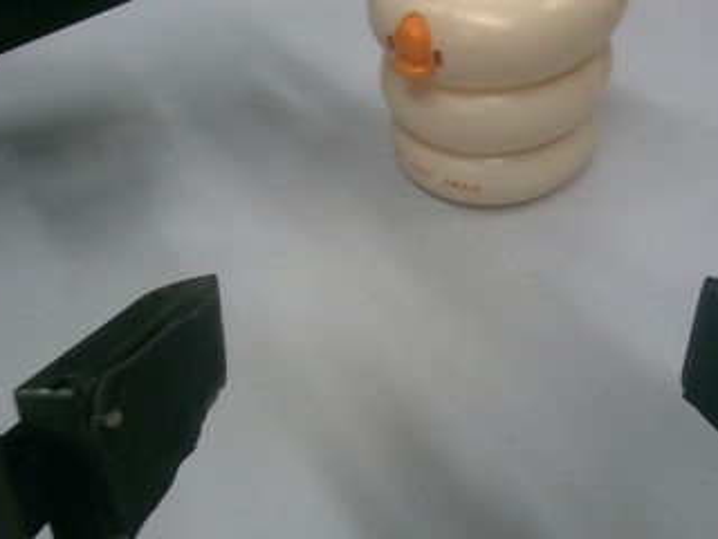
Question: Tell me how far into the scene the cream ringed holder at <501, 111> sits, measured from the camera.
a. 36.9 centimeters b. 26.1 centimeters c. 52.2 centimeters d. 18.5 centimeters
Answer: d.

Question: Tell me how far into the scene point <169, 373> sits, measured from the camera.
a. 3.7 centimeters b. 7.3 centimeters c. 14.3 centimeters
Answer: b.

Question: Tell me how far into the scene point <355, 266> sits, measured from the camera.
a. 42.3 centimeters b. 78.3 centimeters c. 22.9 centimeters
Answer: c.

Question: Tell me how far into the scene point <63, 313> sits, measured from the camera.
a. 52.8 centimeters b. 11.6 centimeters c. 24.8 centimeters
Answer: c.

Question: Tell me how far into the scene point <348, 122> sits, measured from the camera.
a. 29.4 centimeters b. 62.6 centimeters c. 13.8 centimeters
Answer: a.

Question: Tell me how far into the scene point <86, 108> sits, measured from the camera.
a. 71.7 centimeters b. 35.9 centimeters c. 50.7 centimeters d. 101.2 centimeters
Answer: b.

